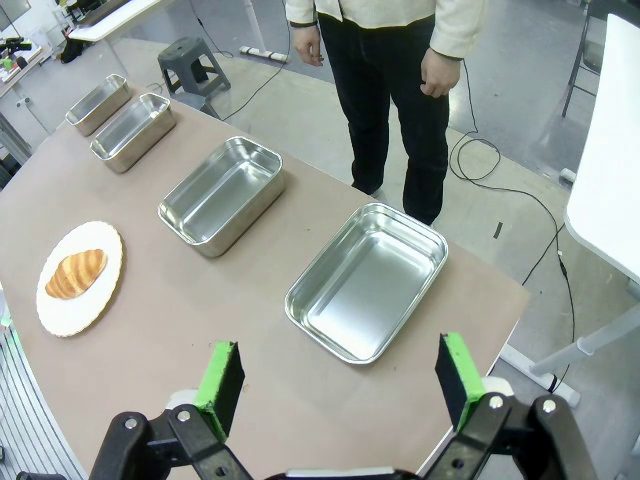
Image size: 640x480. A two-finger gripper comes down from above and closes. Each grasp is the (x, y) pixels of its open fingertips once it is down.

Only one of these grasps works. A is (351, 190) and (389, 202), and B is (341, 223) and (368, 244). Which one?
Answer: B

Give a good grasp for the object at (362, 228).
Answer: [[311, 253], [350, 271]]

